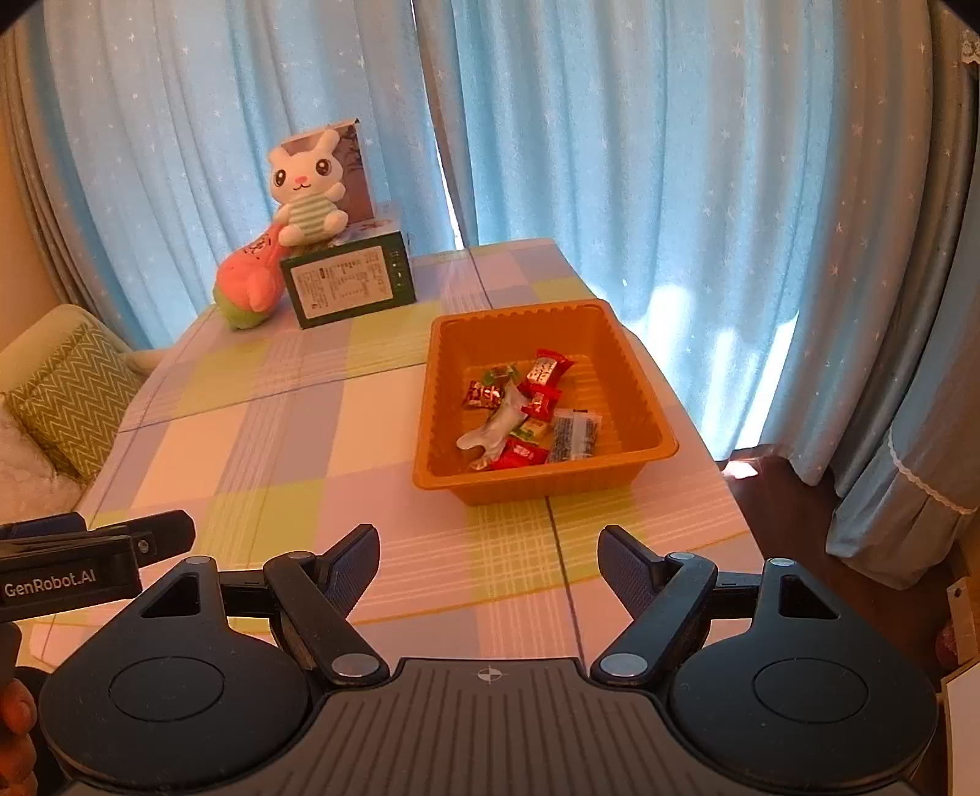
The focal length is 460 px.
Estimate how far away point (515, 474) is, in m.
0.356
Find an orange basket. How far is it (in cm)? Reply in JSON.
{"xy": [607, 382], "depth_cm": 50.0}
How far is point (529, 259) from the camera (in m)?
0.823
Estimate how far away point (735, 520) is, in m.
0.362
